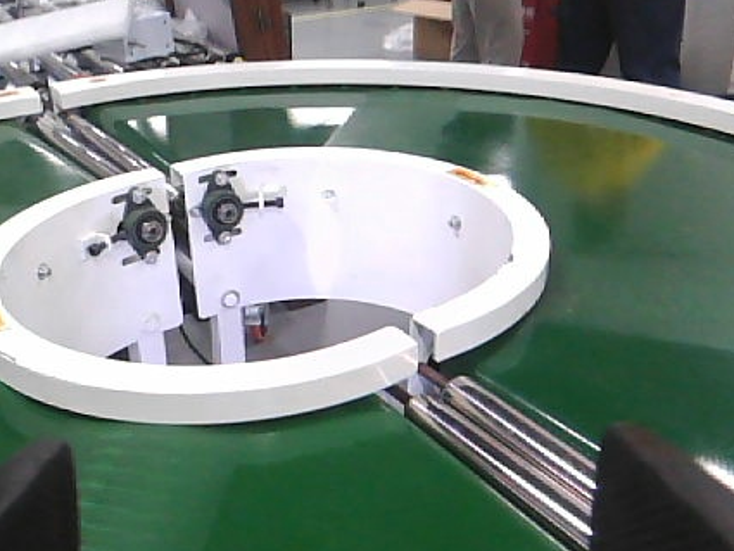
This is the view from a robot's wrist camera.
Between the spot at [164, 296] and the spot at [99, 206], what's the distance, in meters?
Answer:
~0.164 meters
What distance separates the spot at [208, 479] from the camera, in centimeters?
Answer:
~64.1 centimeters
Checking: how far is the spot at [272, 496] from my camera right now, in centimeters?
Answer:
~62.4 centimeters
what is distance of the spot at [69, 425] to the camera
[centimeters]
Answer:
~69.4 centimeters
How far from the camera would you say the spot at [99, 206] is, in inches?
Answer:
~41.5 inches
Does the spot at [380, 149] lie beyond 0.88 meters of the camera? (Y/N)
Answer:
Y
